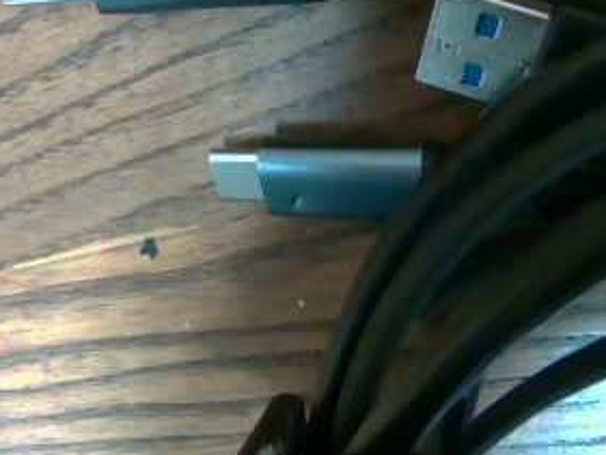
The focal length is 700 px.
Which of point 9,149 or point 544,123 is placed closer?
point 544,123

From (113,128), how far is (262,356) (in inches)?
1.56

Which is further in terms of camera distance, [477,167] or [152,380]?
[152,380]

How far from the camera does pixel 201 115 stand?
9.5 centimetres

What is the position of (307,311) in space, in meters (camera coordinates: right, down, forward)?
(0.001, 0.012, 0.101)

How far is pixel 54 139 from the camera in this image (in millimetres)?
103

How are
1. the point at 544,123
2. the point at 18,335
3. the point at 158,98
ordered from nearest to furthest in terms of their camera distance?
1. the point at 544,123
2. the point at 158,98
3. the point at 18,335

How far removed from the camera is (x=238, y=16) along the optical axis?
89 mm

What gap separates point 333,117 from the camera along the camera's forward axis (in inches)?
3.53

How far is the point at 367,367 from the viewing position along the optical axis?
84mm

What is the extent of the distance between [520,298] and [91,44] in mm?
66

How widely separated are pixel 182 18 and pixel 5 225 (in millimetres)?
46

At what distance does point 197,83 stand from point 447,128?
0.111 ft

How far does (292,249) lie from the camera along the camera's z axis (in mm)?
98

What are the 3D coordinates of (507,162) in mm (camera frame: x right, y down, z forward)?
(22, -7, 74)

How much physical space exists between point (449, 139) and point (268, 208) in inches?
1.00

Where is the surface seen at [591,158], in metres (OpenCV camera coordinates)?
(0.030, -0.007, 0.070)

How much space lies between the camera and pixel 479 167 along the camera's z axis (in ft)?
0.252

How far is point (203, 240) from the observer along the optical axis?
0.102 m

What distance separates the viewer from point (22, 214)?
4.33 inches

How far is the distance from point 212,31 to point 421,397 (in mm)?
52

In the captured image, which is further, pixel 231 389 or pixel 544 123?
pixel 231 389

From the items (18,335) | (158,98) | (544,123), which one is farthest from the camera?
(18,335)
